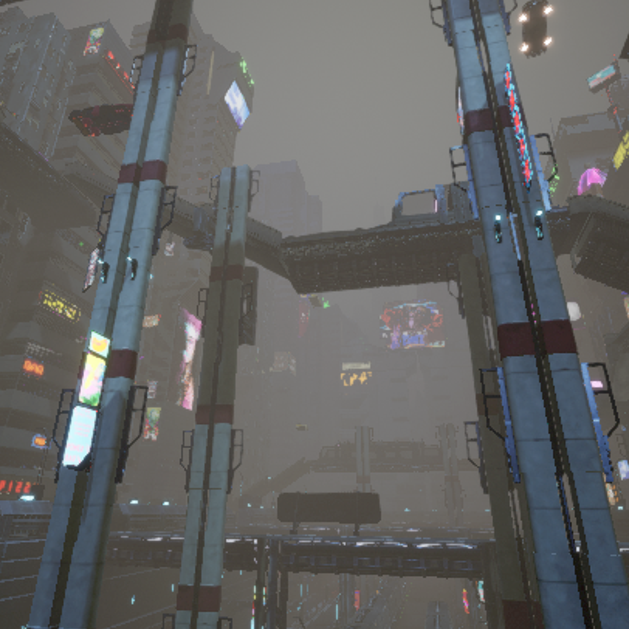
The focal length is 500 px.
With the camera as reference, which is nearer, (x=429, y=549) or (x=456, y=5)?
(x=456, y=5)

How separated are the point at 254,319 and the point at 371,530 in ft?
113

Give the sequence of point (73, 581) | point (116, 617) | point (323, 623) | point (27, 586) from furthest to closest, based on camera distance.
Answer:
1. point (323, 623)
2. point (116, 617)
3. point (27, 586)
4. point (73, 581)

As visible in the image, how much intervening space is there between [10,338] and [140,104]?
29.3 metres

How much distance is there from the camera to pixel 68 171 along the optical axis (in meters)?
40.8

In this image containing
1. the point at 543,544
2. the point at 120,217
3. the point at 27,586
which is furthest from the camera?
the point at 27,586

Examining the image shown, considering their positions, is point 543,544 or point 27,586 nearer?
point 543,544

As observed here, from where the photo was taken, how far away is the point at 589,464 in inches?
564

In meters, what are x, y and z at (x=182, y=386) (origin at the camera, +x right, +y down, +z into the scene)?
(-20.81, 10.96, 78.27)

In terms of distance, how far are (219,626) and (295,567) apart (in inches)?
308

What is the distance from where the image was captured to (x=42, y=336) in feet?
146

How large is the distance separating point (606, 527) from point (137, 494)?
6142cm

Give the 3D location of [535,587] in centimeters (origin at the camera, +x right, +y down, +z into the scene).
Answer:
(958, 1177, 2246)

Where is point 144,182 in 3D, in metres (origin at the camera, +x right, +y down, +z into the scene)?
(-7.65, -6.04, 21.89)

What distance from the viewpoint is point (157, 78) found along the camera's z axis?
24.8 metres

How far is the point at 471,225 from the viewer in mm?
30755

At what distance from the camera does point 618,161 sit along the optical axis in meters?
62.2

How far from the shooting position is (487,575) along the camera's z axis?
2962 cm

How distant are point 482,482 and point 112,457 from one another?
56.0 ft

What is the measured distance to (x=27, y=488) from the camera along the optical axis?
45.7 meters

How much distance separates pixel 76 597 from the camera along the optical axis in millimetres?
16160

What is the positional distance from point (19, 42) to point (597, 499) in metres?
61.9

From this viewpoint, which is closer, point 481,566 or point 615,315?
point 481,566
